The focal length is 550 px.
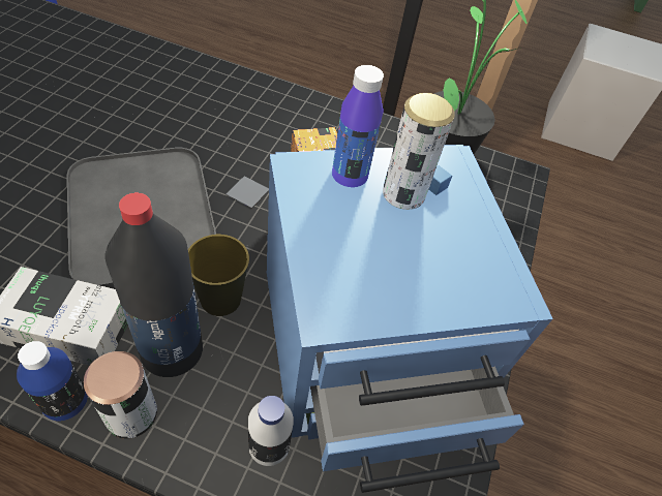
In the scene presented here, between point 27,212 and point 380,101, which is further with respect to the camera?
point 27,212

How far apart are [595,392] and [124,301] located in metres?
1.361

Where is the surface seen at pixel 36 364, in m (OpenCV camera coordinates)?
(-0.333, 0.132, 0.621)

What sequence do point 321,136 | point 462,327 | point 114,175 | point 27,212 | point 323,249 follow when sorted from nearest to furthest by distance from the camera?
point 462,327, point 323,249, point 321,136, point 27,212, point 114,175

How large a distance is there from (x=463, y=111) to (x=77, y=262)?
720 mm

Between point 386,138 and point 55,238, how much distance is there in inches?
25.39

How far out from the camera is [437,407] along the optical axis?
676 millimetres

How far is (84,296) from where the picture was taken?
761 millimetres

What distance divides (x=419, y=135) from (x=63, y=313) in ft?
1.727

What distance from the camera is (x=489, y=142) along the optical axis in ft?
7.022

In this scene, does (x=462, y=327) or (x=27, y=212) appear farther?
(x=27, y=212)

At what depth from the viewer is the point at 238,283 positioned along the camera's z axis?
0.771m

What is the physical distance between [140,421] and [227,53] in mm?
1943

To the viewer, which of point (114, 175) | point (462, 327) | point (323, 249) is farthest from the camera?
point (114, 175)

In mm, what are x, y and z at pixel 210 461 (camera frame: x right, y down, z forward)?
(-154, 274, 704)

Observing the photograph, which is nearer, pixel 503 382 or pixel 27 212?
pixel 503 382

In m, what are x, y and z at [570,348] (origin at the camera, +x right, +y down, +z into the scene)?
(0.697, 0.294, 1.599)

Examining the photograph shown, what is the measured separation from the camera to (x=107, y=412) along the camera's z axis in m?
0.637

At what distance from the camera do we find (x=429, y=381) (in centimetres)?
69.7

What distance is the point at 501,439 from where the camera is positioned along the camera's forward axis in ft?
2.118

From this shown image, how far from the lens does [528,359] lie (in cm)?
156.2

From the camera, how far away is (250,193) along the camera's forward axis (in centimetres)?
99.2

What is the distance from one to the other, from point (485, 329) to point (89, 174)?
74.9cm
